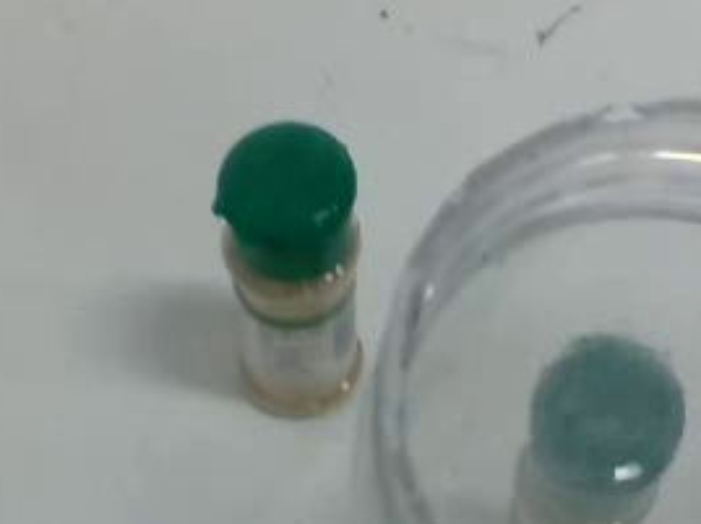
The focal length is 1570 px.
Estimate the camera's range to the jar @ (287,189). 16 inches
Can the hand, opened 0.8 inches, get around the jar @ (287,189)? No
